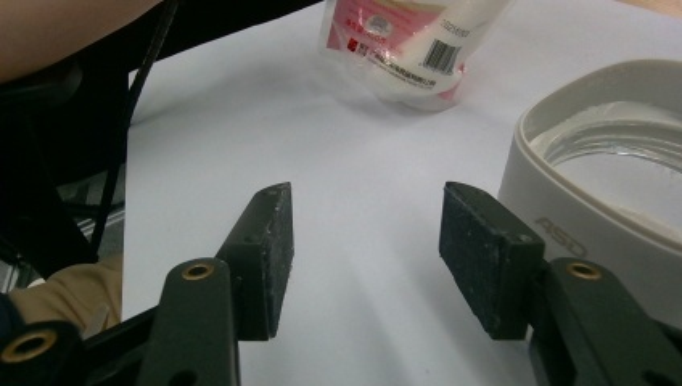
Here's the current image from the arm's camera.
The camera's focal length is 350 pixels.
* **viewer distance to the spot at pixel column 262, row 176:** 0.28 m
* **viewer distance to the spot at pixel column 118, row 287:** 0.28 m
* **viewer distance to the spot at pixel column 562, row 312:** 0.06 m
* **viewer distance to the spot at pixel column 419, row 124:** 0.28 m
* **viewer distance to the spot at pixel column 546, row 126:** 0.13 m
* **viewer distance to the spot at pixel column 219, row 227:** 0.25 m
